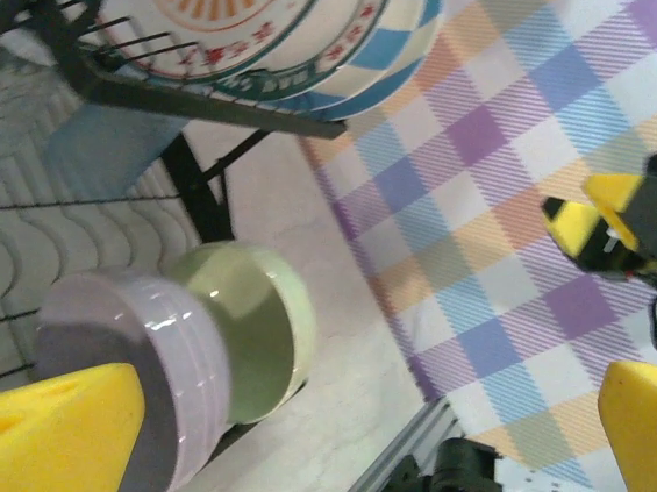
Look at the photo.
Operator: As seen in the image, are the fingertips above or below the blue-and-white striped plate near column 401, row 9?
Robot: below
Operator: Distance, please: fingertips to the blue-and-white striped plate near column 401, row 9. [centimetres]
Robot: 32.9 centimeters
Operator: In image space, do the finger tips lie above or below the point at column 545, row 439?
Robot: above
